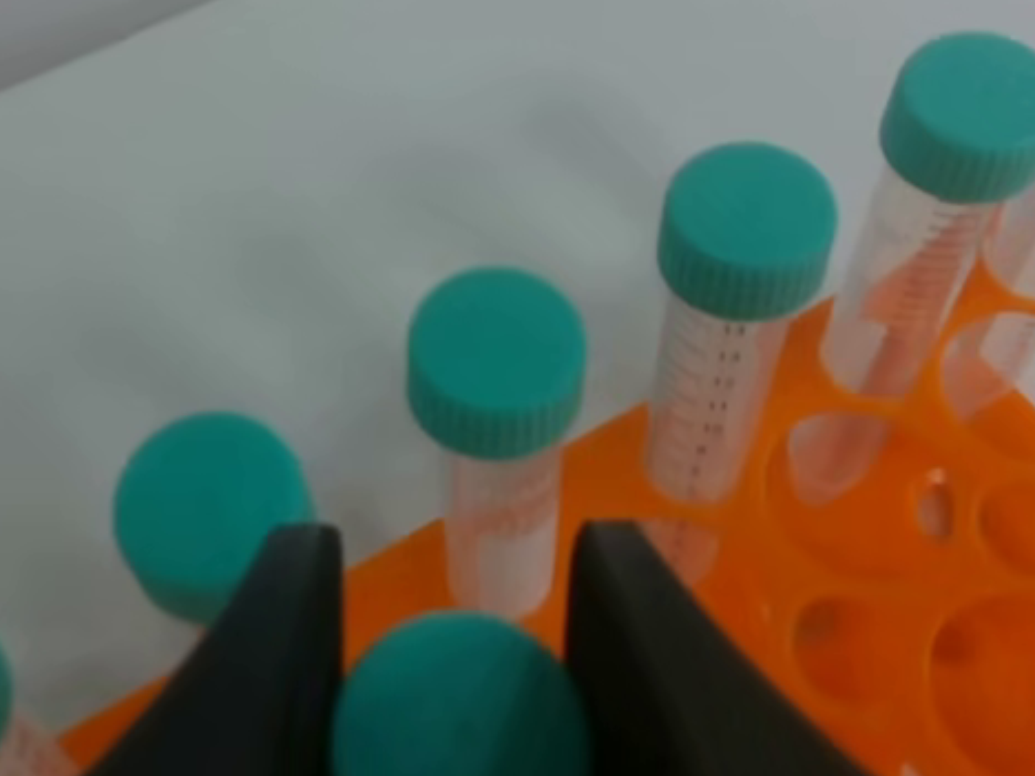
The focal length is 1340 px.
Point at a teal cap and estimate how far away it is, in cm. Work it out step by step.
Position in the image: (750, 208)
Edges: (731, 320), (763, 144)
Size in the image = sqrt((763 - 731)^2 + (320 - 144)^2) = 179 px
Real size ≈ 2.1 cm
Depth = focal length * real size / size in the image = 1340 * 2.1 / 179 = 15.7 cm
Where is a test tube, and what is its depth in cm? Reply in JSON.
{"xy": [494, 332], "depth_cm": 14.9}
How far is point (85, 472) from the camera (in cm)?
29.6
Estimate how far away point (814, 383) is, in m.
0.216
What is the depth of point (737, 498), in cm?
20.4
